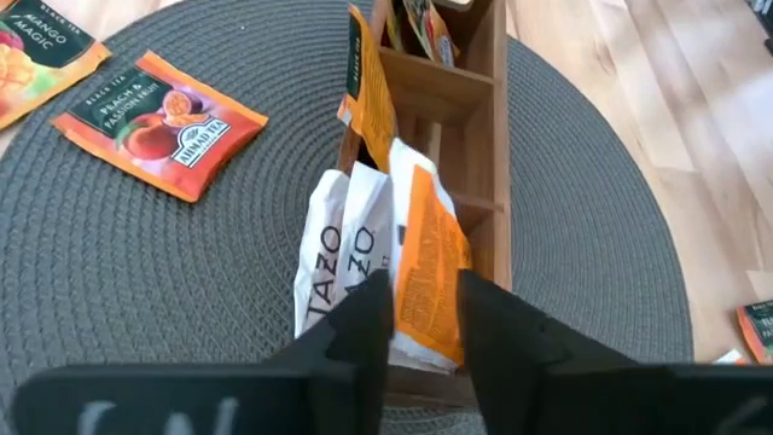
[request] Moving the orange tea sachet located at column 153, row 122 away from the photo's centre by pulling: which side is the puller on, right or left?
[reply] Left
[request] If you cut the photo in half but wanted to keep the orange tea sachet located at column 153, row 122, which half would you throw away, right or left?
[reply] Right
